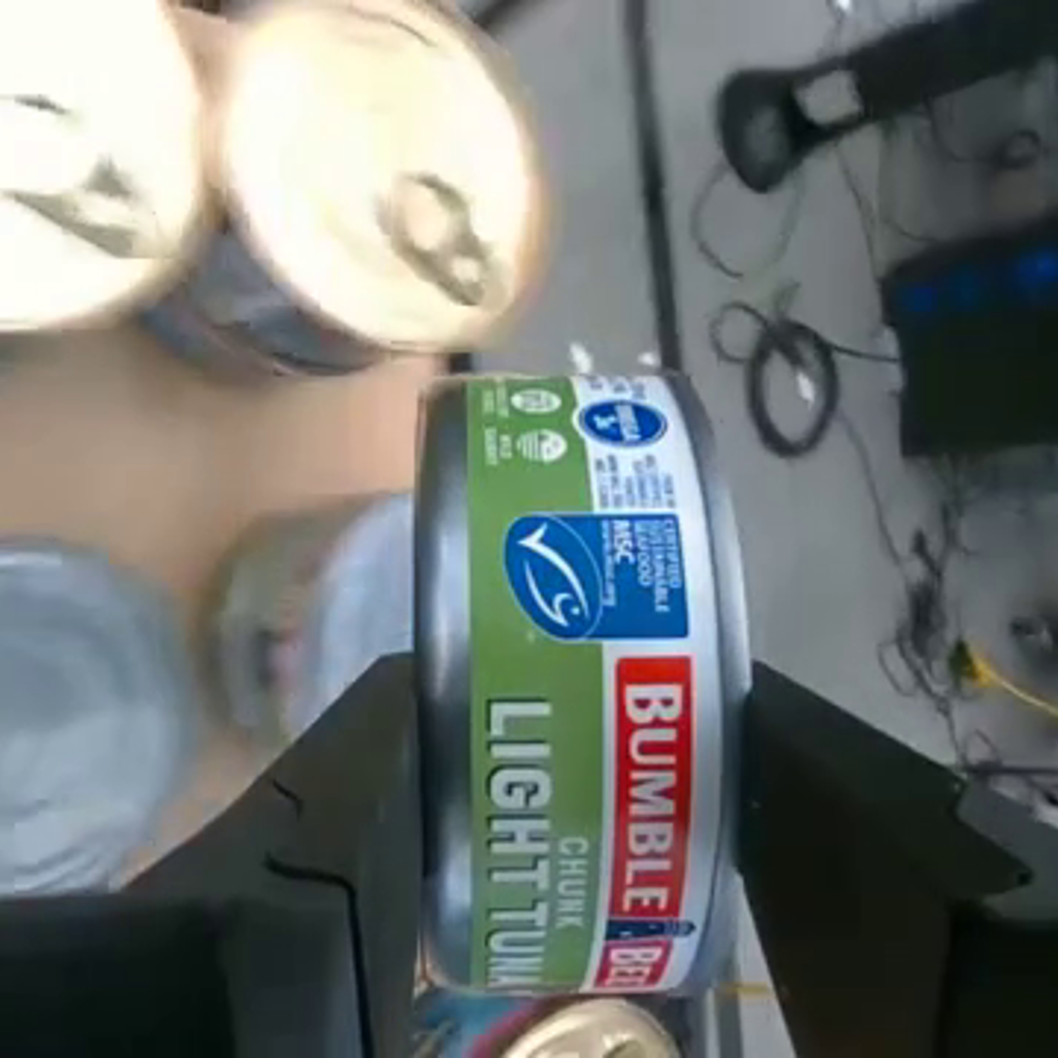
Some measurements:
> Work out how long the small tin at (580, 598) is. Round it.
Best guess, 3 inches.
> In this image, is the small tin at (580, 598) narrower than 2 inches?
Yes.
